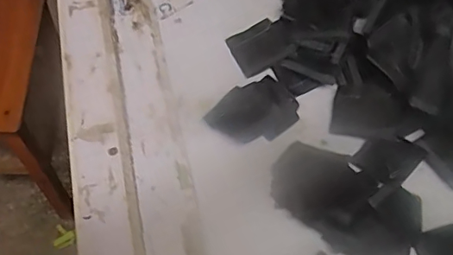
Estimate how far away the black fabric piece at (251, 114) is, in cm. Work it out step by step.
Edge pixels: (227, 137), (284, 86)
True size: about 6.8 cm
Size in pixels = sqrt((284 - 227)^2 + (137 - 86)^2) = 76 px
Focal length: about 490 px
Distance = focal length * true size / size in pixels = 490 * 6.8 / 76 = 43.8 cm
